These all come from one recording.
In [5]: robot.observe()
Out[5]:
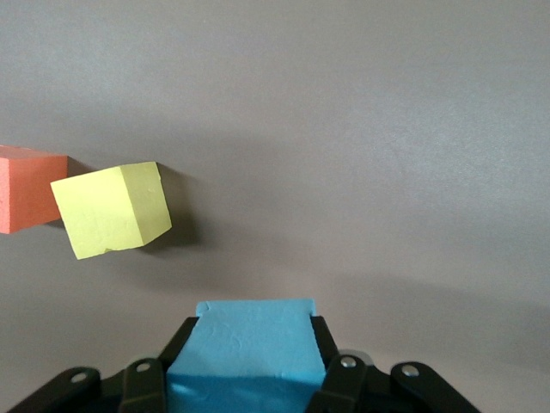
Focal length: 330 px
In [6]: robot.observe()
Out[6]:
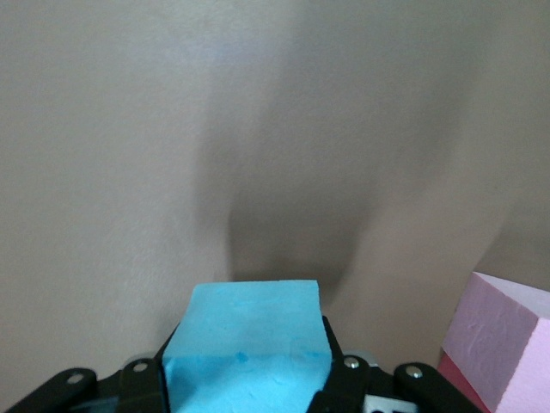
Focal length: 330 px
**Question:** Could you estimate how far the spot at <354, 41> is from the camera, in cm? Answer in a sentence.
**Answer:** Measured from the camera, the spot at <354, 41> is 18.0 cm away.

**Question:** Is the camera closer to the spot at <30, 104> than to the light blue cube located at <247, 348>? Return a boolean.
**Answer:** false

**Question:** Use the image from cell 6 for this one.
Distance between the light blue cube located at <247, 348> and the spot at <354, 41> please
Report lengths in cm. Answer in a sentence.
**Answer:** The straight-line distance between the light blue cube located at <247, 348> and the spot at <354, 41> is 16.3 cm.

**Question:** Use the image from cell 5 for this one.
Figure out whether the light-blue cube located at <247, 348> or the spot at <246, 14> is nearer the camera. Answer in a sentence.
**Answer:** The nearer to the camera, of the spot at <246, 14> and the light-blue cube located at <247, 348>, is the light-blue cube located at <247, 348>.

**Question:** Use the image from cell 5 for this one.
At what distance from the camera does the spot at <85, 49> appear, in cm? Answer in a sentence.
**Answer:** The range from the camera to the spot at <85, 49> is 28.4 cm.

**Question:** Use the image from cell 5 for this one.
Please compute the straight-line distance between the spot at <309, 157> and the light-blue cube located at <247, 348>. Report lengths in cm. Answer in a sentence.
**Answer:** In the real scene, the spot at <309, 157> and the light-blue cube located at <247, 348> are separated by 18.9 cm, point to point.

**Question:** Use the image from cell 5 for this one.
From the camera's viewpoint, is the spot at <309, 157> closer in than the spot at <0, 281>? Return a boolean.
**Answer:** true

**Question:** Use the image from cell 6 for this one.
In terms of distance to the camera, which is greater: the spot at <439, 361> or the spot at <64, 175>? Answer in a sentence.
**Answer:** Measured from the camera, the farther of the spot at <439, 361> and the spot at <64, 175> is the spot at <439, 361>.

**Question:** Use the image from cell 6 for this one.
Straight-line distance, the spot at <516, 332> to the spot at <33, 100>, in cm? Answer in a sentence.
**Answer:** The straight-line distance between the spot at <516, 332> and the spot at <33, 100> is 28.0 cm.

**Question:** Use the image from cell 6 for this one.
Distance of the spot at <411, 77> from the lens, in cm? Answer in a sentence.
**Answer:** The depth at the spot at <411, 77> is 18.7 cm.

